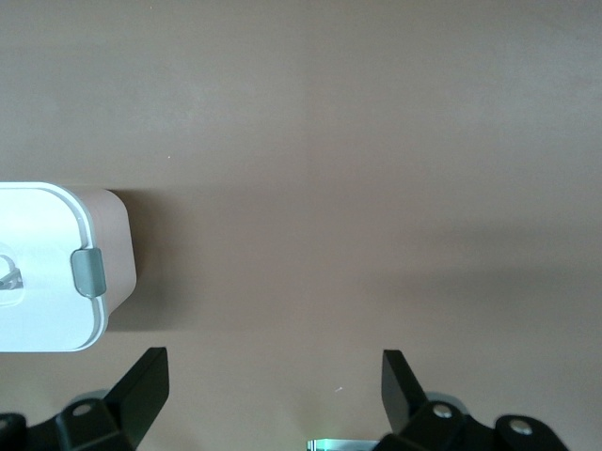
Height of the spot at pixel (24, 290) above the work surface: 16.2 cm.
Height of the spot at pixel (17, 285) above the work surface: 16.0 cm.
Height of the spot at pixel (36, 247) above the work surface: 16.0 cm.
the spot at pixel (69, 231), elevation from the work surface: 15.4 cm.
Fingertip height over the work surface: 43.0 cm.
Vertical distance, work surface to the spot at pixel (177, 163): 0.0 cm.
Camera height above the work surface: 57.7 cm.
